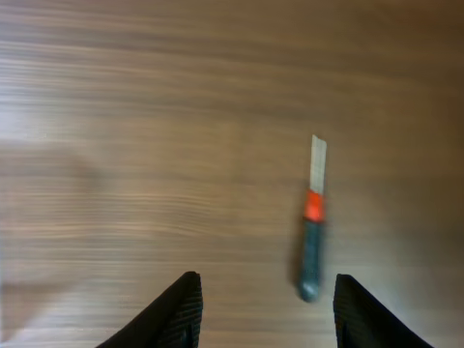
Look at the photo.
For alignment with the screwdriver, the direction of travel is right.
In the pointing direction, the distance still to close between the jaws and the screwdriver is six inches.
